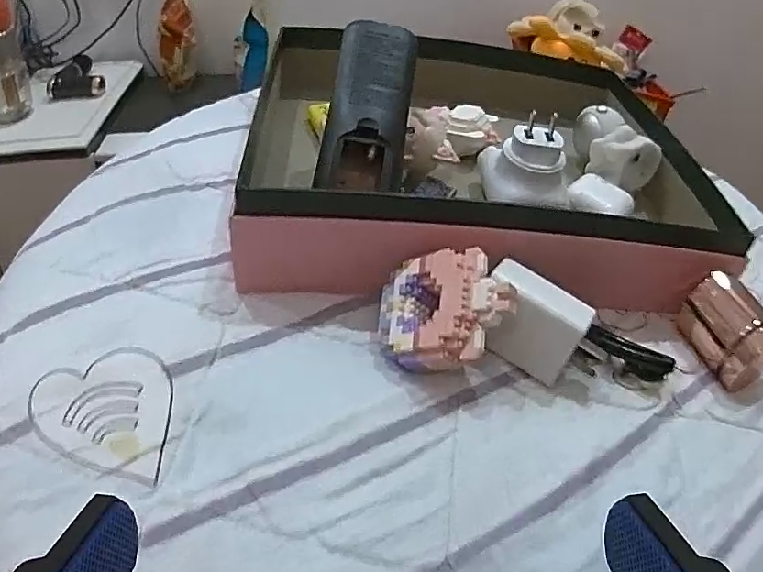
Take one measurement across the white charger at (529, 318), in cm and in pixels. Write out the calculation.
True size ≈ 4.2 cm
Edge pixels: (504, 360), (551, 282)
Apparent size = √((551 - 504)² + (360 - 282)²) = 91 px
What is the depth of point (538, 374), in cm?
25.1
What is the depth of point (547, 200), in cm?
30.0
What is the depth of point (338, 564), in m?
0.184
